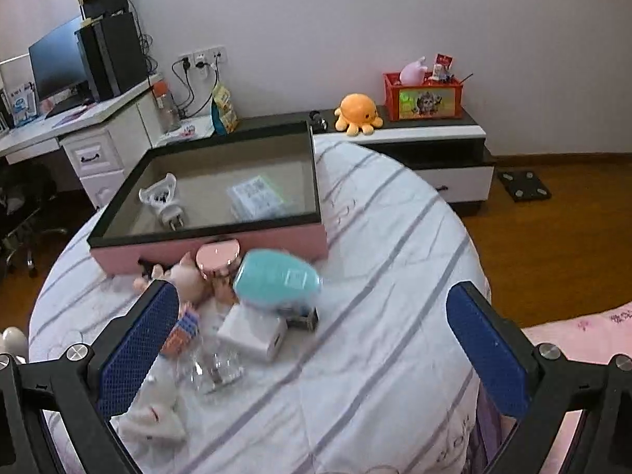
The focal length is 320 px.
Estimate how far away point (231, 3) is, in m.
1.25
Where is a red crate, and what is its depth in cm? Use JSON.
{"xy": [433, 98], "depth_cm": 124.6}
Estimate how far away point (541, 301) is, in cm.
91.9
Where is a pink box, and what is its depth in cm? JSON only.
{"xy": [271, 159], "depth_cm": 51.0}
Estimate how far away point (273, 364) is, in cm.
23.5
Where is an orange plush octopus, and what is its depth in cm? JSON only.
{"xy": [358, 110], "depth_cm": 122.2}
